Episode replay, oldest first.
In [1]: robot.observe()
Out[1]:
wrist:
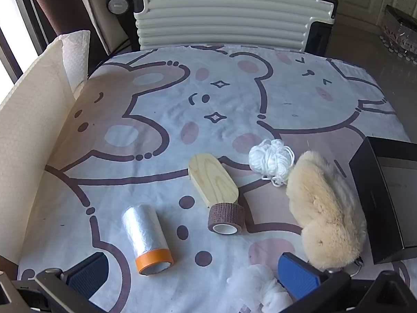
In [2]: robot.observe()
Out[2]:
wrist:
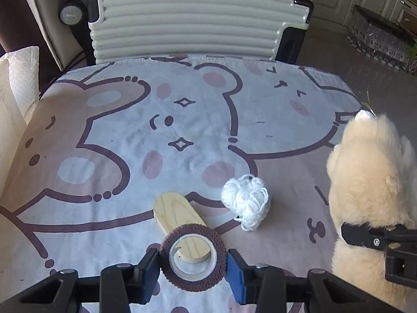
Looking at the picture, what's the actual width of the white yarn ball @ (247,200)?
roughly 0.054 metres
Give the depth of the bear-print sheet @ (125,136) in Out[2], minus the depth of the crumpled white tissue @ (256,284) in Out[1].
0.129 metres
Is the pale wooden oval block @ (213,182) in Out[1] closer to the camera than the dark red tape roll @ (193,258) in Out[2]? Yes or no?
no
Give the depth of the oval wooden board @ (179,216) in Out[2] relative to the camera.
roughly 0.303 metres
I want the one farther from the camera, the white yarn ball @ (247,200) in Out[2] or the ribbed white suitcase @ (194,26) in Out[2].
the ribbed white suitcase
